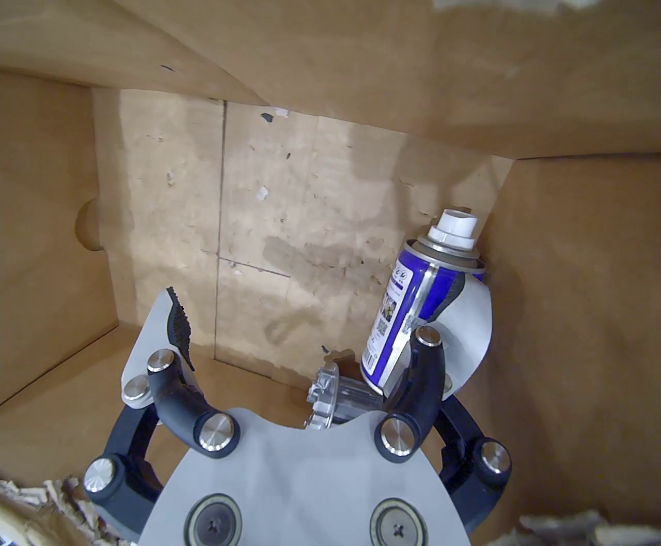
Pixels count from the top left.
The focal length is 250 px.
Question: Distance from the spot at pixel (131, 333) to the spot at pixel (162, 247)? Measure in mm. Roughly is fine.
Answer: 112mm

Question: What distance is the spot at pixel (164, 261) from the camera at? Measure in mm. Roughly is fine.
Answer: 224mm

Question: closest to cam between the spot at pixel (209, 343) and the spot at pixel (232, 156)?
Answer: The spot at pixel (232, 156)

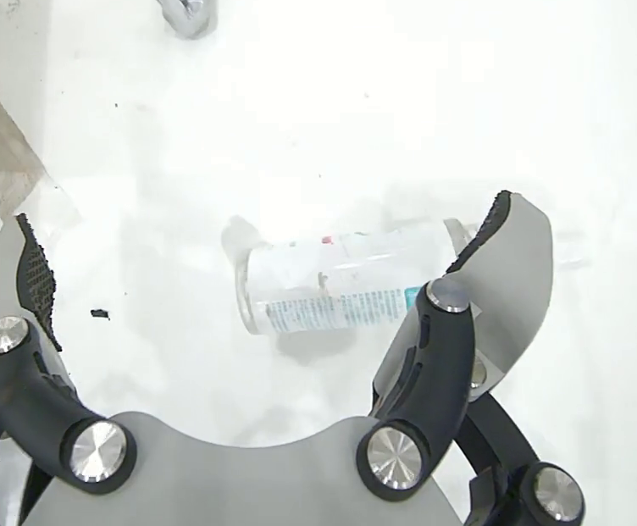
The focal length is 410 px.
Question: Distance from the spot at pixel (595, 173) to the spot at pixel (38, 54)? Measure in mm. Roughly is fine.
Answer: 321mm

Question: What distance is the spot at pixel (595, 173) from the camera at? Measure in mm. Roughly is fine.
Answer: 185mm

Question: closest to cam between the spot at pixel (423, 125) and the spot at pixel (38, 54)?
Answer: The spot at pixel (423, 125)

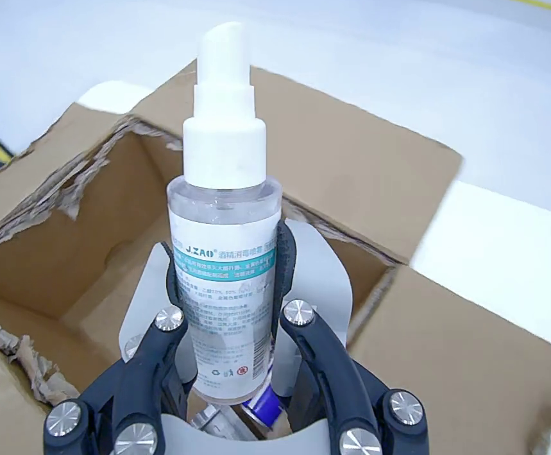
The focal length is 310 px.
Question: Distance from the bottle near (224, 210) to the box near (58, 267)? Measure in mm. Roughly is fine.
Answer: 339mm

Question: What distance is the bottle near (224, 210) from the camera at? Measure in mm. Roughly is fine.
Answer: 94mm

Question: closest to cam between the box near (58, 267) and the spot at pixel (101, 385)?
Answer: The spot at pixel (101, 385)

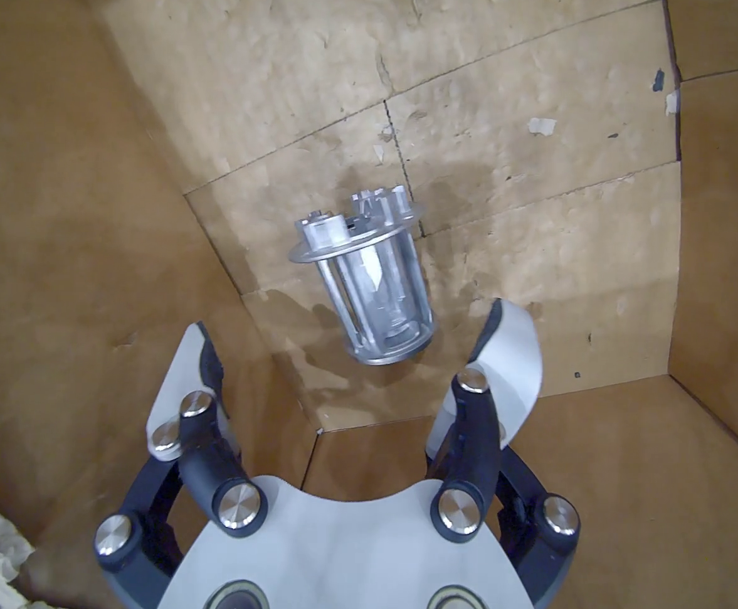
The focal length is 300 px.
Question: Distance from the open brown cardboard box near (509, 169) to the spot at pixel (165, 61)? Measure in mm. Roughly is fine.
Answer: 161mm

Question: What distance is the spot at pixel (648, 544) from the camera at? Measure in mm. Roughly is fine.
Answer: 105mm

Question: closest to cam between the spot at pixel (118, 341) and the spot at pixel (165, 61)?
Answer: The spot at pixel (118, 341)

